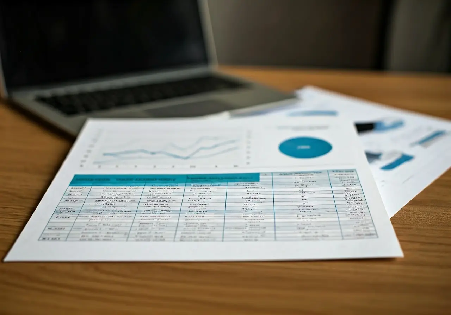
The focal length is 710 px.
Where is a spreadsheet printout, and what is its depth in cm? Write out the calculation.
Pixel: (210, 193)
Opposite edges: (43, 198), (375, 190)
Apparent size = sqrt((375 - 43)^2 + (198 - 190)^2) = 332 px
True size ≈ 29.0 cm
Distance from the camera = focal length * true size / apparent size = 710 * 29.0 / 332 = 62.0 cm
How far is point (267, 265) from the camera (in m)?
0.546
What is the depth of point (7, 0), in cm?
87.0
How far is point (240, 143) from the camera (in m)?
0.713
